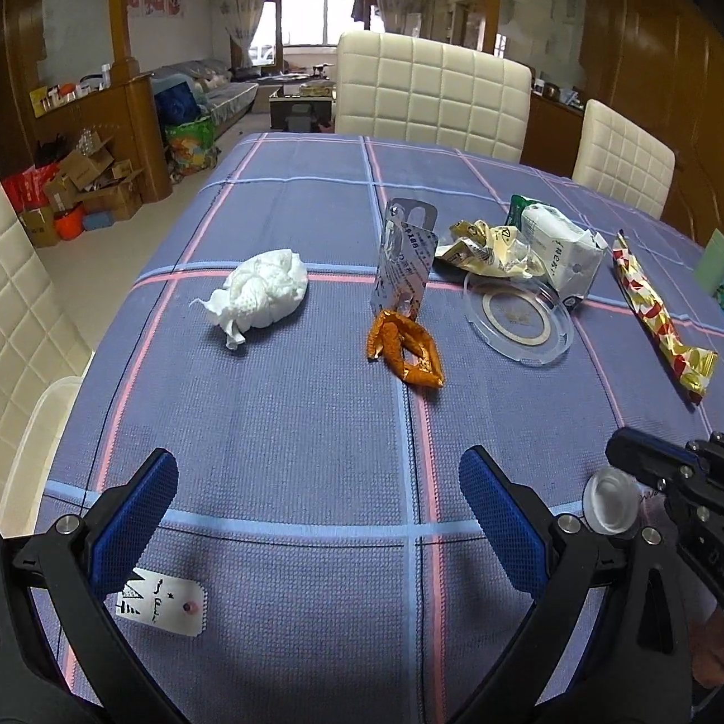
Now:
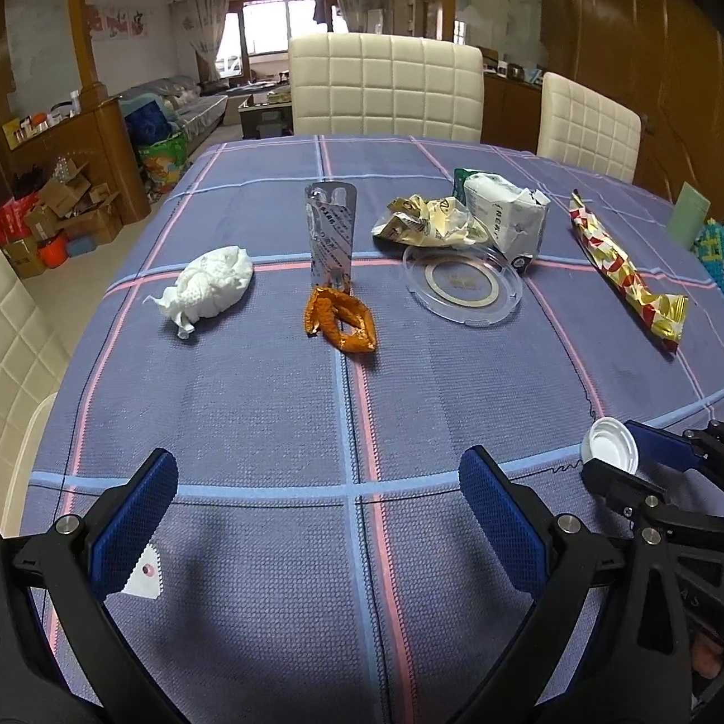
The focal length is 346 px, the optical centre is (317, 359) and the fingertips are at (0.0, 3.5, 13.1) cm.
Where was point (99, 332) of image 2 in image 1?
[130, 329]
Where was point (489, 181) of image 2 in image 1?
[549, 215]
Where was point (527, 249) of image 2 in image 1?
[579, 289]
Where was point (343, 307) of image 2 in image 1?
[408, 334]
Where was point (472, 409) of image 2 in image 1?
[525, 453]
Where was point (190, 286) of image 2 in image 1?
[244, 293]
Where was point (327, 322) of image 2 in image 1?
[393, 350]
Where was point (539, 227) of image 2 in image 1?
[595, 269]
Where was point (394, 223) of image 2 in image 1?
[459, 248]
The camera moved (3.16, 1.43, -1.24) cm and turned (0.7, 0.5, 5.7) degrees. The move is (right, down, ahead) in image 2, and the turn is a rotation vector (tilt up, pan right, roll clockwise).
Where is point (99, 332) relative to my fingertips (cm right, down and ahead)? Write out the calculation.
Match in image 1: (130, 329)
Lens distortion: too large to triangulate
Depth ≈ 21.3 cm
Right of the camera ≈ -15.8 cm
Down from the camera ≈ -1.9 cm
From the fingertips = (right, down, depth) - fingertips = (-15.8, -1.9, 21.3) - (0.0, 3.5, 13.1) = (-15.8, -5.4, 8.2) cm
Is that point where the fingertips would close? no
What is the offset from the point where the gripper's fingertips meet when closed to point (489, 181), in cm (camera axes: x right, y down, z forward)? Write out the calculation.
Match in image 1: (549, 215)
Lens distortion: too large to triangulate
Depth ≈ 22.9 cm
Right of the camera ≈ 14.0 cm
Down from the camera ≈ -14.5 cm
From the fingertips = (right, down, depth) - fingertips = (14.0, -14.5, 22.9) - (0.0, 3.5, 13.1) = (14.0, -18.0, 9.8) cm
Is that point where the fingertips would close? no
